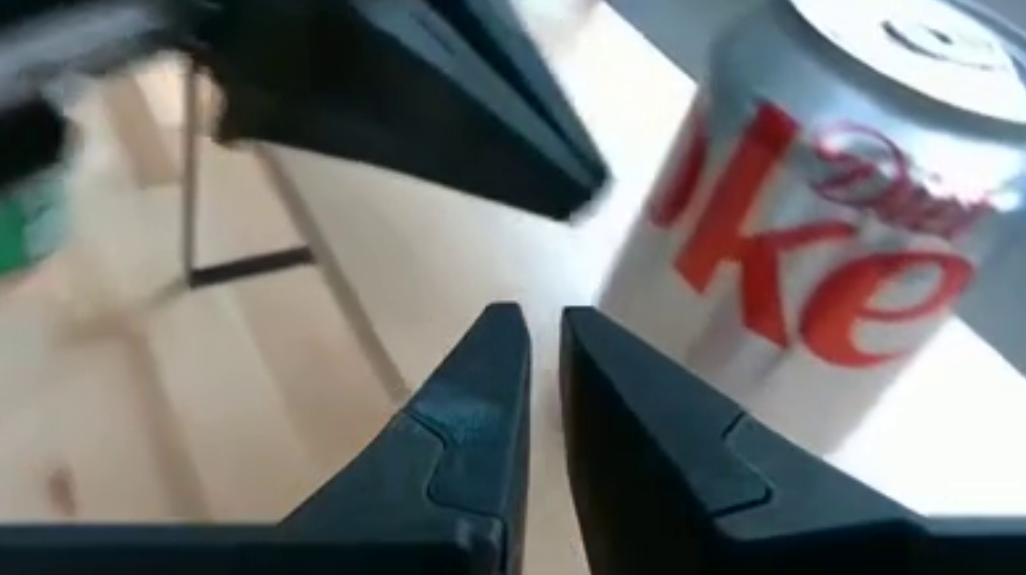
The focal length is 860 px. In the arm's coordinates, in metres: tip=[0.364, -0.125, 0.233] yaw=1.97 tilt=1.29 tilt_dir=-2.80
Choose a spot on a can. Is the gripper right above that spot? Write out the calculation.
Can: pixel (858, 170)
Going straight down, the gripper lands: below the image
Gap right in the image ≈ 0.051 m
Gap up in the image ≈ 0.044 m
Image right, in the arm's axes = (cos(yaw), sin(yaw)) = (cos(1.97), sin(1.97)) = (-0.389, 0.921)
Image up, in the arm's axes = (-sin(yaw), cos(yaw)) = (-0.921, -0.389)
Move = gap right × image right + gap up × image up = 0.051 × (-0.389, 0.921) + 0.044 × (-0.921, -0.389) = (-0.060, 0.030) m
Target = tip + move = (0.364, -0.125) + (-0.060, 0.030) = (0.304, -0.095) m
Length of the move = √((-0.060)² + 0.030²) = 0.067 m
Lined up (within 0.02 m)? 0.067 ≥ 0.02, so no
